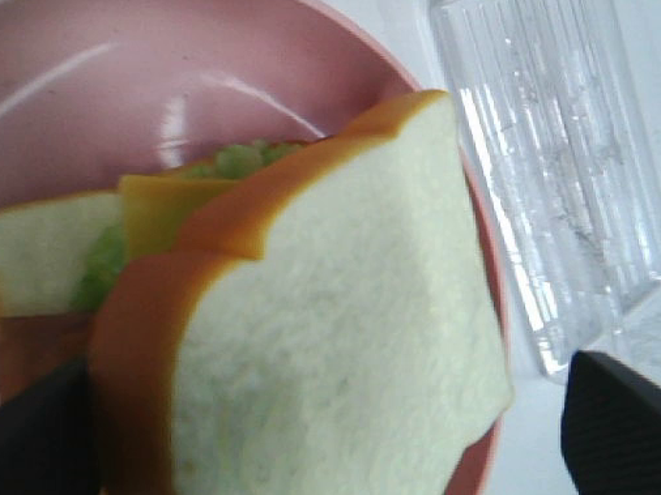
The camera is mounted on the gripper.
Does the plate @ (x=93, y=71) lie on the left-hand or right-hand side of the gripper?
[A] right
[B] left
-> [B]
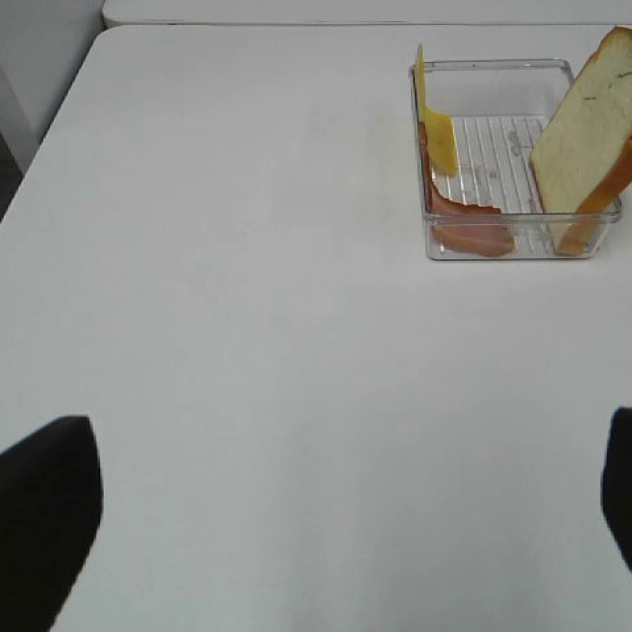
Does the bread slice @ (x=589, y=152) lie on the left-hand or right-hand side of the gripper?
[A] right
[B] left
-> [A]
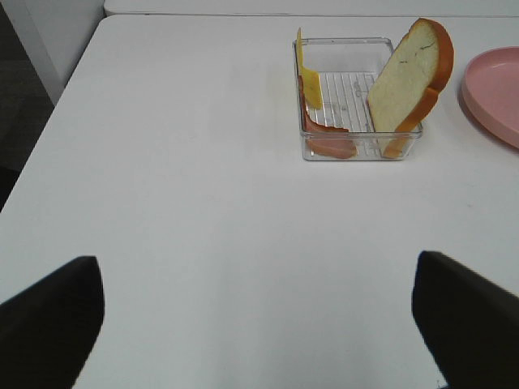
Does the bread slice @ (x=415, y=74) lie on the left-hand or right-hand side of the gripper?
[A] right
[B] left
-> [A]
